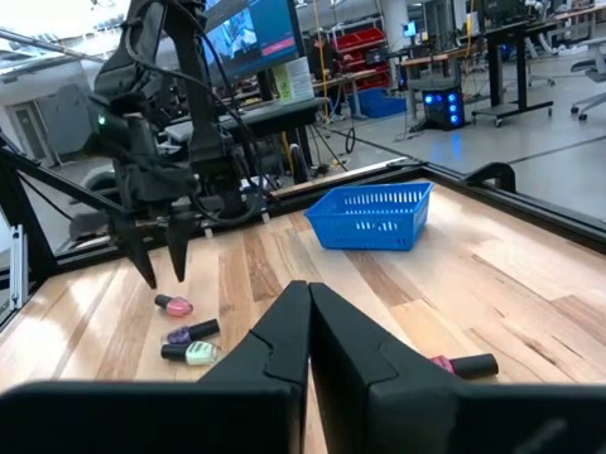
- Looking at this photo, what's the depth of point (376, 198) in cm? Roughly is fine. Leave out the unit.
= 63
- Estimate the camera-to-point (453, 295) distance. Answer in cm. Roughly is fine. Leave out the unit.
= 42
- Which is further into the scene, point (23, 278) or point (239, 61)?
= point (239, 61)
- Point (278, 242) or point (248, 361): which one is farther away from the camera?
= point (278, 242)
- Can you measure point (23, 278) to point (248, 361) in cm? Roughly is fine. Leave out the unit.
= 74
